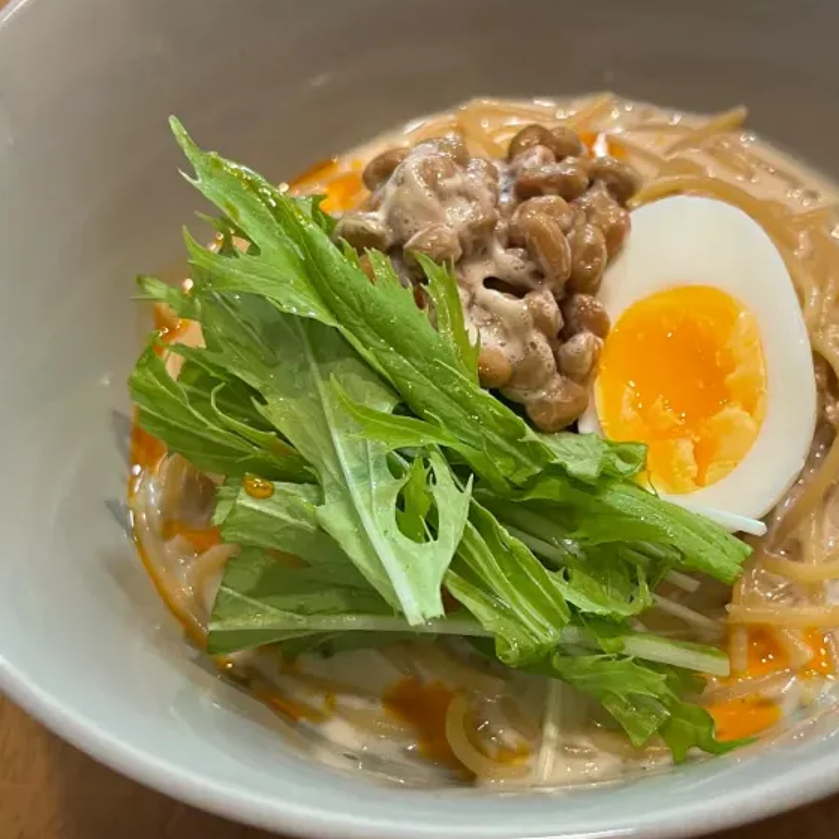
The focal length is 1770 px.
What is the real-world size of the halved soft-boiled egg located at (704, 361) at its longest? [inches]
2.1 inches
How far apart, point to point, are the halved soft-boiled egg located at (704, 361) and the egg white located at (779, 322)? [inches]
0.5 inches
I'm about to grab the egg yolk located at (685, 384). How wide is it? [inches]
1.2 inches
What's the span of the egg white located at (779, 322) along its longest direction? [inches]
2.1 inches
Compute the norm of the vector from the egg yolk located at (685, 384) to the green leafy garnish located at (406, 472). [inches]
2.3 inches
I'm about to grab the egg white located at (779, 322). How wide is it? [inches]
1.4 inches
